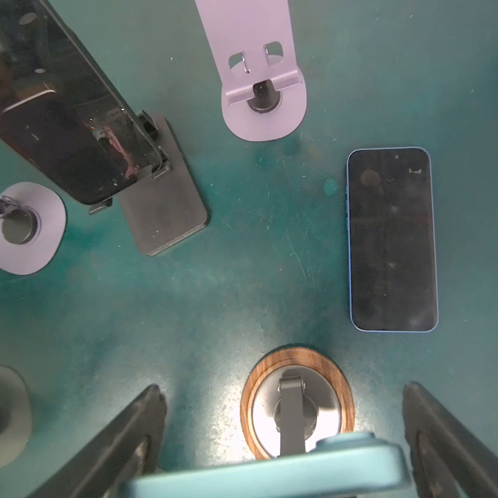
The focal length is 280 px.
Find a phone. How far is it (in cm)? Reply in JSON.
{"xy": [390, 194], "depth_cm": 24.3}
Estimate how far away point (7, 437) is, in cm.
24.9
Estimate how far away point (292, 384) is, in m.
0.218
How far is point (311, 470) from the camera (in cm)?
6.1
